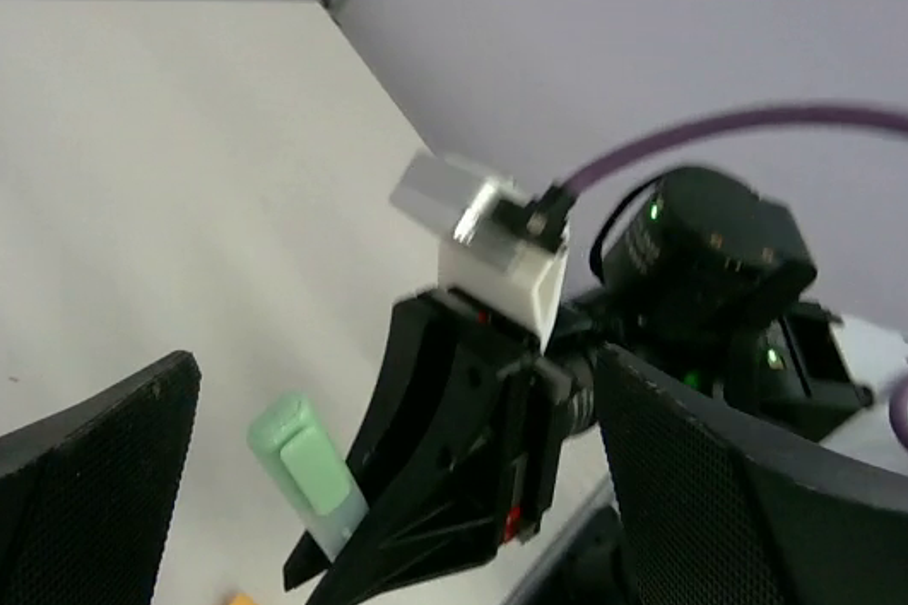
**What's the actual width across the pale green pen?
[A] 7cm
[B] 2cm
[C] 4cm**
B

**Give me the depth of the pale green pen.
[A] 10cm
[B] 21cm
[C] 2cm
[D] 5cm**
B

